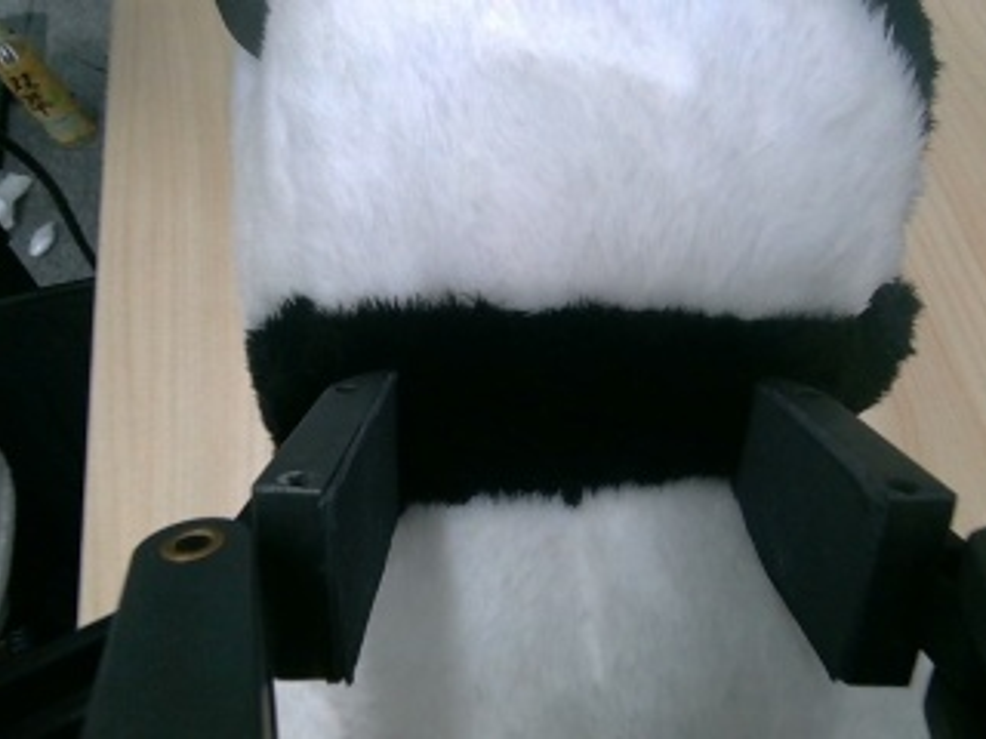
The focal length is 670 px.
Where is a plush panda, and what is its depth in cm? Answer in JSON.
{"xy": [577, 192], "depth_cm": 8.6}
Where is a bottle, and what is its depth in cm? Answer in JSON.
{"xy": [32, 84], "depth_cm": 98.1}
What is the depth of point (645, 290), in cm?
9.0
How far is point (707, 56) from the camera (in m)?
0.085
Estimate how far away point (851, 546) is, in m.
0.070
